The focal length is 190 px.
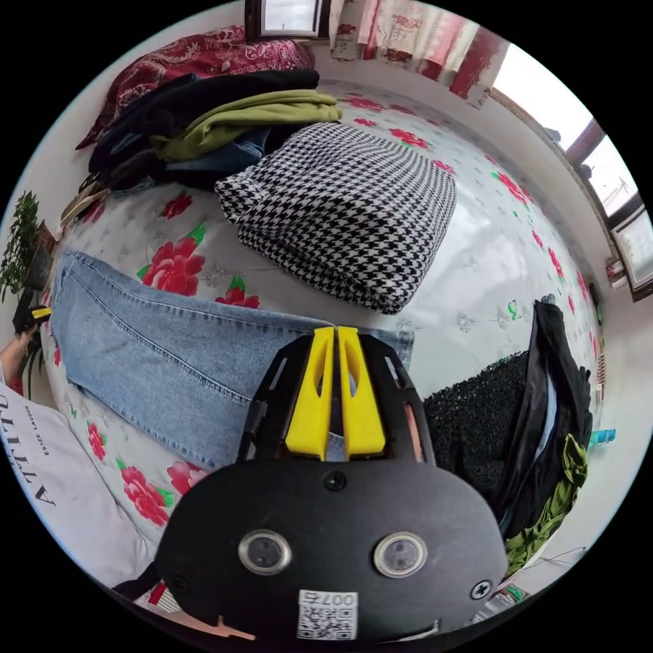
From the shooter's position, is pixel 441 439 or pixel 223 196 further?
pixel 441 439

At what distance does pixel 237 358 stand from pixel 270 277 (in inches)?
4.73

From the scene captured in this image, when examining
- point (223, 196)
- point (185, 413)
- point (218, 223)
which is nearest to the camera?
point (223, 196)

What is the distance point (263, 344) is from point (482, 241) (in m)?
0.49

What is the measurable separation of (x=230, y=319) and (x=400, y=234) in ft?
0.72

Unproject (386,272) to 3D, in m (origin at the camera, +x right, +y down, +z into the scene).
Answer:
(0.055, -0.058, 0.169)

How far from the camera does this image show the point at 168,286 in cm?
24.2

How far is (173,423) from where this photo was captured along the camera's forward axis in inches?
7.95

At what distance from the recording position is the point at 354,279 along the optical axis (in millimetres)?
187

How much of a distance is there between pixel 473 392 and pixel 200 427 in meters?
0.41

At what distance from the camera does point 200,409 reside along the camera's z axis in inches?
8.27

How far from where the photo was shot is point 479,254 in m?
0.31

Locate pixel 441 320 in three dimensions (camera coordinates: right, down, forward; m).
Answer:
(0.178, -0.023, 0.267)

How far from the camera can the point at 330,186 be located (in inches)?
6.11

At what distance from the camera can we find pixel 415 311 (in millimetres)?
265

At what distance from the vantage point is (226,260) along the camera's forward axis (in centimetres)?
25.7

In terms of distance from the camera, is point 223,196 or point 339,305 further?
point 339,305

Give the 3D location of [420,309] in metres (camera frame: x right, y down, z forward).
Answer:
(0.138, -0.038, 0.266)

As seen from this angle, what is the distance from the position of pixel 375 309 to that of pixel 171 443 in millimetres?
343

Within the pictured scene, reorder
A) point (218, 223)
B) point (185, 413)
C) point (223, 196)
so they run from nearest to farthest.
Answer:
point (223, 196) < point (185, 413) < point (218, 223)

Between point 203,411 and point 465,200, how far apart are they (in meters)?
0.70

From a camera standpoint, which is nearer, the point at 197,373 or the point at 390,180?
the point at 390,180

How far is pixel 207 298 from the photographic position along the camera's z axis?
0.801ft
